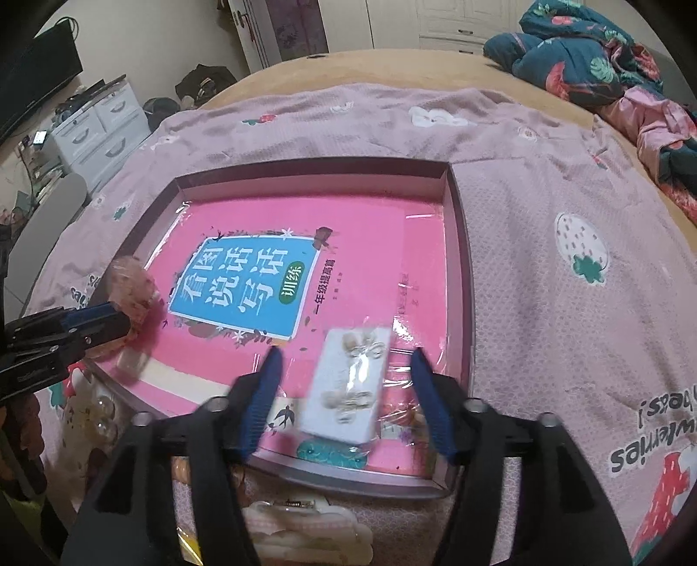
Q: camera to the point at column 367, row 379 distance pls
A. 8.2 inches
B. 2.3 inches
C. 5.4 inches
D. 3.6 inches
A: C
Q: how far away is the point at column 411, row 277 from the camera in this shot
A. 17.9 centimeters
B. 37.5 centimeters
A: A
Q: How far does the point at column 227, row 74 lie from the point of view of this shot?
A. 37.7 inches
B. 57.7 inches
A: B
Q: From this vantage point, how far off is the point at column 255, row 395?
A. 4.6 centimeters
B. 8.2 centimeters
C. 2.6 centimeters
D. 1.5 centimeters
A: B
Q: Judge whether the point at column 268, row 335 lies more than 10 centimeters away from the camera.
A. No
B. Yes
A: B
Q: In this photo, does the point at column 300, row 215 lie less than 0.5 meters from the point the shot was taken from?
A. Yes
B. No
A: A
